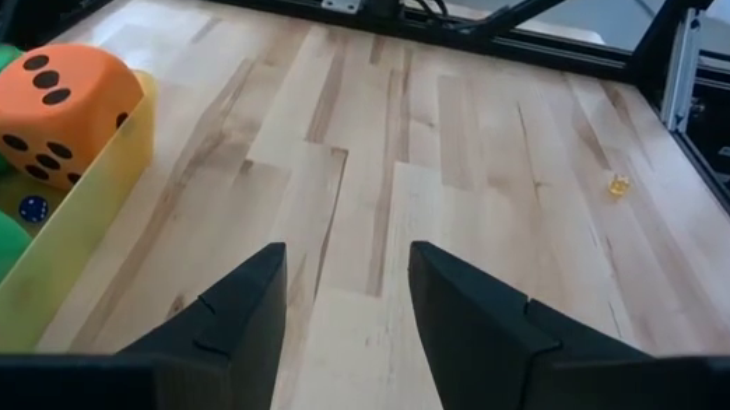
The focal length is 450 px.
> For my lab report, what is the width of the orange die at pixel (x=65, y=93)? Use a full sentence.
The orange die at pixel (x=65, y=93) is approximately 3.4 inches in width.
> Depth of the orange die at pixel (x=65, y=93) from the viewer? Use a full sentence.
From the lens, the orange die at pixel (x=65, y=93) is about 11.6 inches away.
